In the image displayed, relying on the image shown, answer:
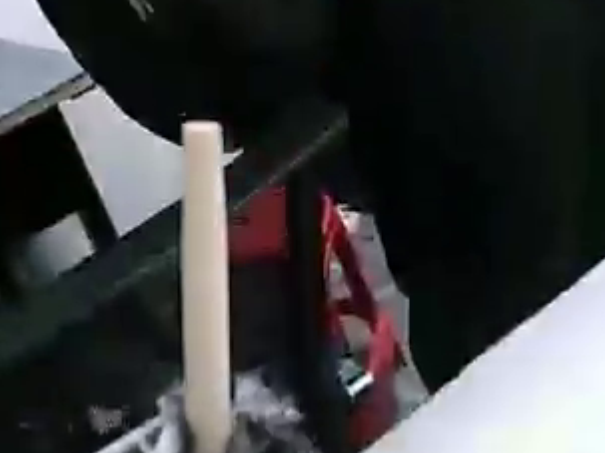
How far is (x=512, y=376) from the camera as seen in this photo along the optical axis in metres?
0.583

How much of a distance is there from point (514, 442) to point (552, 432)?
22 millimetres

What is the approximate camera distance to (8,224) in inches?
73.82

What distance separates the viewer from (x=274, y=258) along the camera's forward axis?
61.4 centimetres

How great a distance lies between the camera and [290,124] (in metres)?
0.543

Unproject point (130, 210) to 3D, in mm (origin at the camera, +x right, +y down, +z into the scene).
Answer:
(-430, -40, 2240)

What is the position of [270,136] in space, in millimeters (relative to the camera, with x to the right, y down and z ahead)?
(-19, -53, 538)

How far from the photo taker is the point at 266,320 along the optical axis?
64.2 cm

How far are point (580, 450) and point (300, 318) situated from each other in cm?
22.7

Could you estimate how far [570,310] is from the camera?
0.625m

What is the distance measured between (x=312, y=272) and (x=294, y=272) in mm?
28

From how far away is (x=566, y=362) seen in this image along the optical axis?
0.581 meters

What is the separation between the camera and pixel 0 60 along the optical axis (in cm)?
186.4

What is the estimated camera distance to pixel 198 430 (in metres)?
0.125

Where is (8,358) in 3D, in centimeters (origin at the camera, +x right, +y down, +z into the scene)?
(-14.3, 6.4, 43.1)
